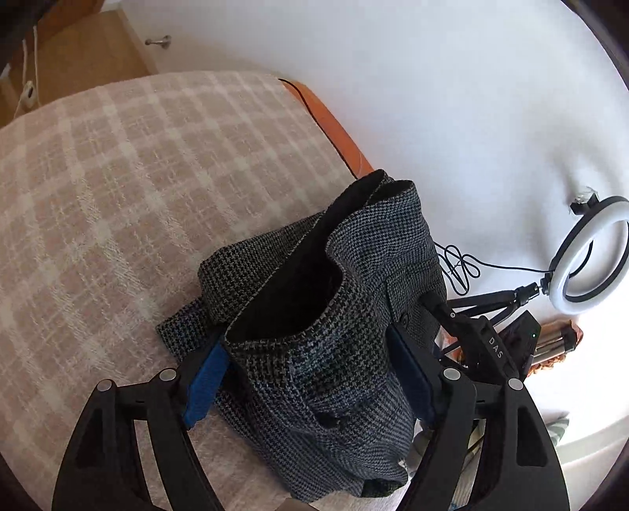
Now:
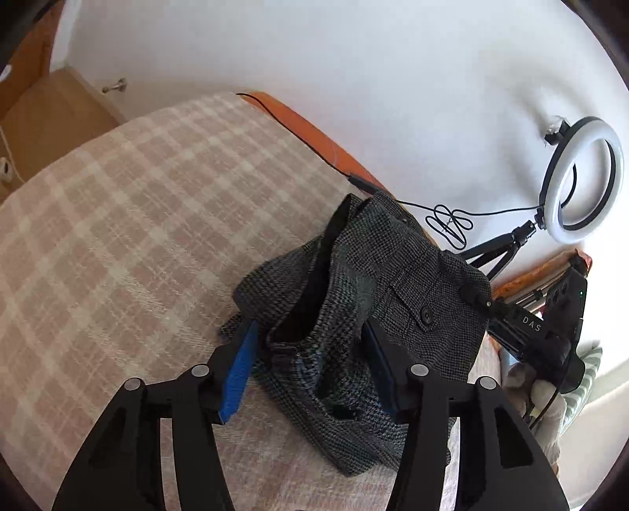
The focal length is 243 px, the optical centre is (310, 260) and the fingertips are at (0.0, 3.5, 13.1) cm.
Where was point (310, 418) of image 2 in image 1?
[277, 435]
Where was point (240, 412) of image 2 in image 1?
[203, 421]
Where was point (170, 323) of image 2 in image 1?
[143, 305]
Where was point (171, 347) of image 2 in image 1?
[139, 333]
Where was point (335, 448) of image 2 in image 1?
[288, 474]
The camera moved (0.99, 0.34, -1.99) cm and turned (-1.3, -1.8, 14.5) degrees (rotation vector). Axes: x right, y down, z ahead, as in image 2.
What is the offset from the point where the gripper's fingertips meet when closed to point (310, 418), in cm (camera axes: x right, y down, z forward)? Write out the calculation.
In image 1: (277, 435)
Lens distortion: too large to triangulate
Depth ≈ 12.6 cm
Right of the camera ≈ 0.0 cm
Down from the camera ≈ 9.7 cm
From the fingertips = (right, down, depth) − fingertips = (0.0, 9.7, 12.6) − (0.0, 3.5, 13.1) = (0.0, 6.2, -0.5) cm
Between the fingers? no
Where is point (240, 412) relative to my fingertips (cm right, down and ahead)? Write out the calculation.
In image 1: (203, 421)
Lens distortion: too large to triangulate
Depth ≈ 12.2 cm
Right of the camera ≈ -4.3 cm
Down from the camera ≈ 9.2 cm
From the fingertips = (right, down, depth) − fingertips = (-4.3, 9.2, 12.2) − (0.0, 3.5, 13.1) = (-4.3, 5.7, -0.9) cm
Between the fingers? no
